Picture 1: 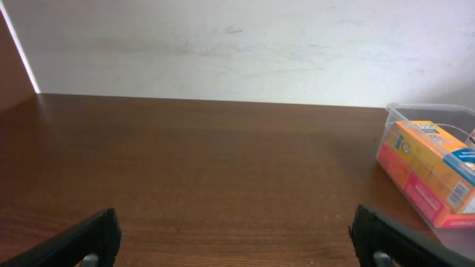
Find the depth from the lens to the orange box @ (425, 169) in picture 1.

Close to 30.9 cm.

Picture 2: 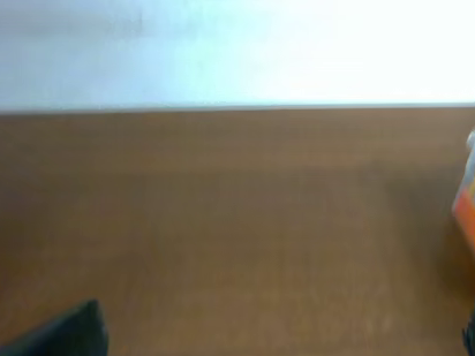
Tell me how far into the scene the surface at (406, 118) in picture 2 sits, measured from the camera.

Depth: 54.7 cm.

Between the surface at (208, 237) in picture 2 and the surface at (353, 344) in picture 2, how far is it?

I get 18.5 cm.

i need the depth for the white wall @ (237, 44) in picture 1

Close to 55.9 cm.

